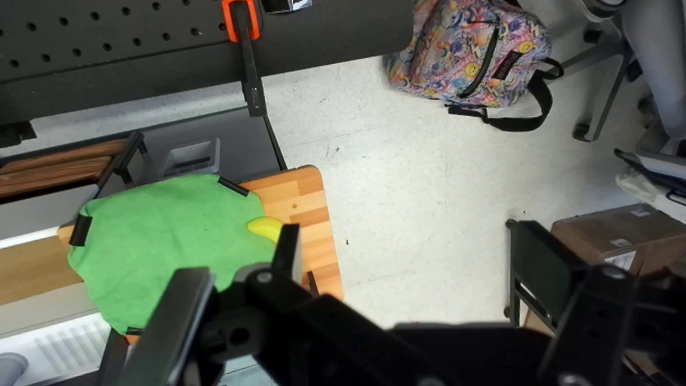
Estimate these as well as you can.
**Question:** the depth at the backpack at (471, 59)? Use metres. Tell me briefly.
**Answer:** Relative to the camera, the backpack at (471, 59) sits at a depth of 0.972 m.

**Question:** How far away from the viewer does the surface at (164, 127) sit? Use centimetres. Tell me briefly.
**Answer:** The range from the camera to the surface at (164, 127) is 99.2 cm.

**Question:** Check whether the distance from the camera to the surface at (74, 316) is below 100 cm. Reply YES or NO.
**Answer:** YES.

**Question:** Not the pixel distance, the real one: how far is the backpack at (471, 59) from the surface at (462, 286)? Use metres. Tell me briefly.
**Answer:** From the backpack at (471, 59) to the surface at (462, 286) it is 0.970 m.

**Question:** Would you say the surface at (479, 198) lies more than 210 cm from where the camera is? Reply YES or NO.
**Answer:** NO.

